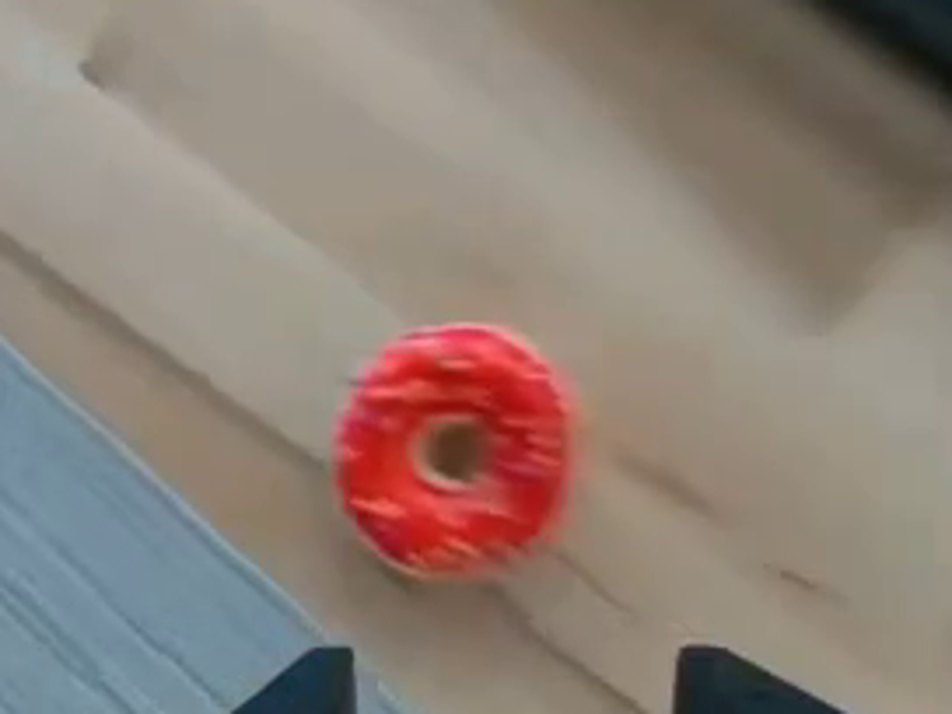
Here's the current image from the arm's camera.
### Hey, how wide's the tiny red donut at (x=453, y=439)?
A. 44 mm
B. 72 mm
A

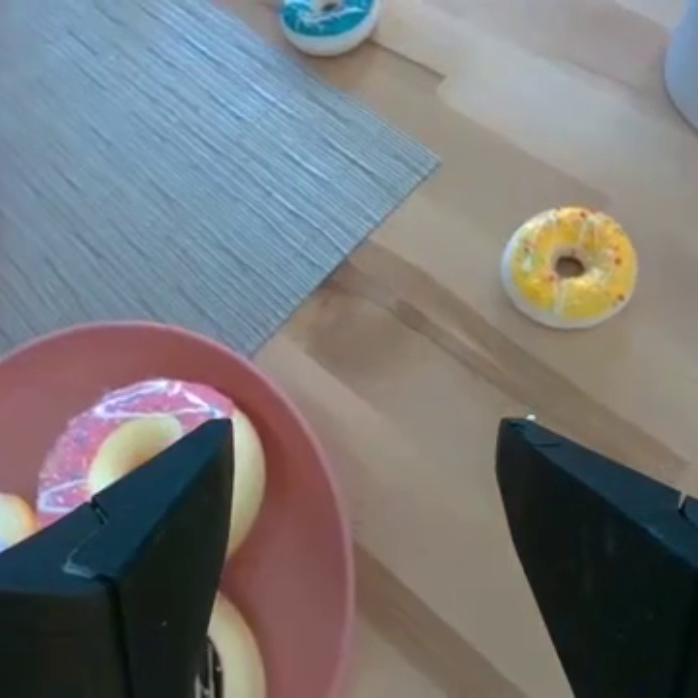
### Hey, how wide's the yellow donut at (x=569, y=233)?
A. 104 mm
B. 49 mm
B

